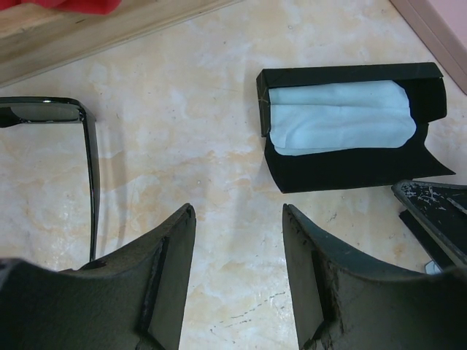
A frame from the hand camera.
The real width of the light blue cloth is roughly 2.3 inches.
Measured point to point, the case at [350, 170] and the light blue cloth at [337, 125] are 1.6 inches apart.
